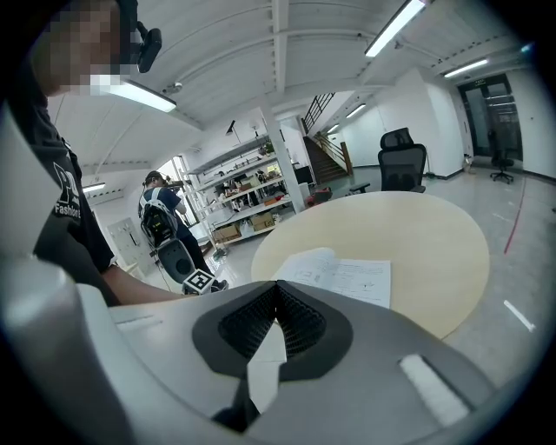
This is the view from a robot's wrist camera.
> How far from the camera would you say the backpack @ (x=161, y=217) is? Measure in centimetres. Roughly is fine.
96 cm
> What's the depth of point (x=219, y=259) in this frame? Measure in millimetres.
2449 mm
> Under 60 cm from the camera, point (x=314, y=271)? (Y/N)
Y
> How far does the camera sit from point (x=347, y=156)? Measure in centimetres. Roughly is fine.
435 cm
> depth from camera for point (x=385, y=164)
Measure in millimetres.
1066 mm
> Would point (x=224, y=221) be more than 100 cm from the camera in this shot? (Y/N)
Y
